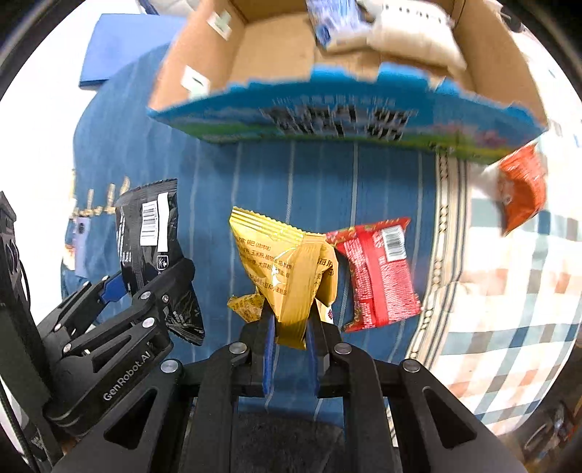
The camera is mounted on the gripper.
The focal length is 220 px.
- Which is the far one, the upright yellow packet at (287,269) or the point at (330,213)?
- the point at (330,213)
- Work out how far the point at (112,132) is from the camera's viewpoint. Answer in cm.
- 31.3 cm
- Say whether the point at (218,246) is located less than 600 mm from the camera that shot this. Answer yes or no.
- yes
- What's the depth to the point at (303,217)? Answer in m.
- 0.224 m
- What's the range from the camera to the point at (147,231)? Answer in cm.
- 13.1 cm
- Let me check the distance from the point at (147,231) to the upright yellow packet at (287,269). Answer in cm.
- 10.2 cm
